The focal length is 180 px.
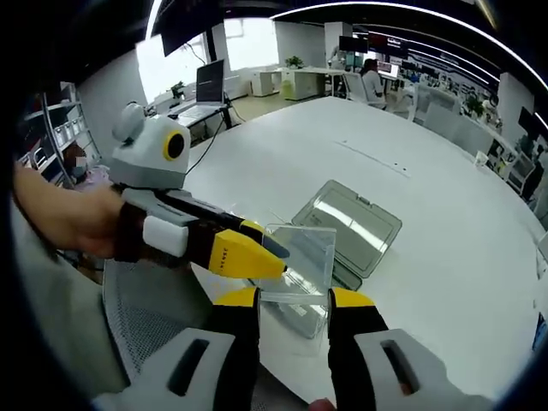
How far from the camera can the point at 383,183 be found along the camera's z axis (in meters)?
0.440

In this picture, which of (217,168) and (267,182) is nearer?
(267,182)

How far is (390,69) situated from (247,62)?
340.8 centimetres

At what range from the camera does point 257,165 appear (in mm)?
530

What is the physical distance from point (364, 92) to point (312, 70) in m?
2.220

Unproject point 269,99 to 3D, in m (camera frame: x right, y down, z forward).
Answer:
(-0.454, -2.560, 3.692)

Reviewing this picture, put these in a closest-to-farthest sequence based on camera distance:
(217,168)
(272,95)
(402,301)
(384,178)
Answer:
(402,301) < (384,178) < (217,168) < (272,95)

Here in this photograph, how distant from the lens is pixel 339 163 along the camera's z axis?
509mm

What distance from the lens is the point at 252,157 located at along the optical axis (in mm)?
570

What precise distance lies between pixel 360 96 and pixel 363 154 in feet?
5.641

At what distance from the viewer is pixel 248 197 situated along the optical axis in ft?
1.442

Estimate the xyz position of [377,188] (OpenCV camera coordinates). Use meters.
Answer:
(0.230, -0.050, 0.428)

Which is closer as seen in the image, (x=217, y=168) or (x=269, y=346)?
(x=269, y=346)

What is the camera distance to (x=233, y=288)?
28.6 centimetres

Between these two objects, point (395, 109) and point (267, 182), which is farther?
point (395, 109)

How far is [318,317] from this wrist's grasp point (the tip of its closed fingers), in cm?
16.7

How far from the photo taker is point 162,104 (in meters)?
1.702

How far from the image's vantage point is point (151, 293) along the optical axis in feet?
0.652

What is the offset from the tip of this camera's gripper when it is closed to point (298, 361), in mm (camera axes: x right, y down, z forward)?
(3, 174, 68)

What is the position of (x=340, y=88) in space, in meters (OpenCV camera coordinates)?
(1.238, -2.858, 3.496)

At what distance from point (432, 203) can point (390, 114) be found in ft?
2.585

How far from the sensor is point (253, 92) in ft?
12.975

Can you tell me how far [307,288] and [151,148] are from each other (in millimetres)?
157

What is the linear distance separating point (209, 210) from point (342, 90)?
14.944 ft

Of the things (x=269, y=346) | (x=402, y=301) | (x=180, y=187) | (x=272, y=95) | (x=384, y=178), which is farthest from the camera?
(x=272, y=95)

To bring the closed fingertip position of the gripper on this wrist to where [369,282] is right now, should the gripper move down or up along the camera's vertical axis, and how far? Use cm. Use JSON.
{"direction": "down", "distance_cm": 7.4}

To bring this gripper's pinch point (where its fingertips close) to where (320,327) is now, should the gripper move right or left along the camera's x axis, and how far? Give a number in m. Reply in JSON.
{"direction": "right", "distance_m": 0.038}
